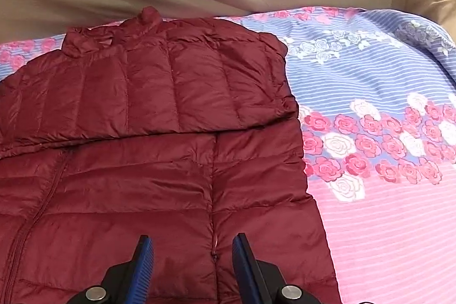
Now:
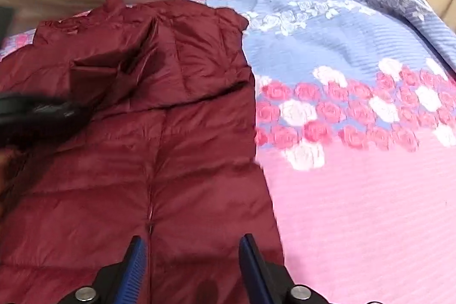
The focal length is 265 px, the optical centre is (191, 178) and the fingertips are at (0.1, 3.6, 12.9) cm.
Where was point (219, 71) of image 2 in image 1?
[267, 100]
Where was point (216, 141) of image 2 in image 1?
[271, 173]
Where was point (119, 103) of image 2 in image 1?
[167, 124]
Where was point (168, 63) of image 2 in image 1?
[217, 87]
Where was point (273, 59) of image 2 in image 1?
[312, 88]
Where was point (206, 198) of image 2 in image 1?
[268, 229]
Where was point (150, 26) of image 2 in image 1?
[197, 47]
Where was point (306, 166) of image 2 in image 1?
[349, 198]
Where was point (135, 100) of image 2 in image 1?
[184, 122]
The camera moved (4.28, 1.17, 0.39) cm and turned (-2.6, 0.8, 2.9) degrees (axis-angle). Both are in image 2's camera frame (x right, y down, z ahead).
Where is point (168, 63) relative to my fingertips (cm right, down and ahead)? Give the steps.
Same point in image 1: (217, 87)
Lens distortion: small
Without the rotation = (217, 87) rotated by (2.6, -0.8, -2.9) degrees = (209, 72)
Disparity in x = 209 - 168 = 41 px
Pixels from centre = 209 - 191 = 18 px
Depth = (focal length × move right - pixels from centre × move ahead) / disparity = (265 × 4.28 - 18 × 0.39) / 41 = (1134.2 - 7.02) / 41 = 1127.18 / 41 = 27.5 cm
Right of the camera ≈ -2.6 cm
Down from the camera ≈ -12.9 cm
From the fingertips = (right, down, depth) - fingertips = (-2.6, -12.9, 27.5) - (0.1, 3.6, 12.9) = (-2.7, -16.5, 14.6) cm
Between the fingers? no
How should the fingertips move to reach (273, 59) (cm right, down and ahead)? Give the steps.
Same point in image 1: (312, 88)
Lens distortion: too large to triangulate
Depth by eye ≈ 28.9 cm
Right of the camera ≈ 10.0 cm
Down from the camera ≈ -14.5 cm
From the fingertips = (right, down, depth) - fingertips = (10.0, -14.5, 28.9) - (0.1, 3.6, 12.9) = (9.9, -18.1, 16.0) cm
Between the fingers? no
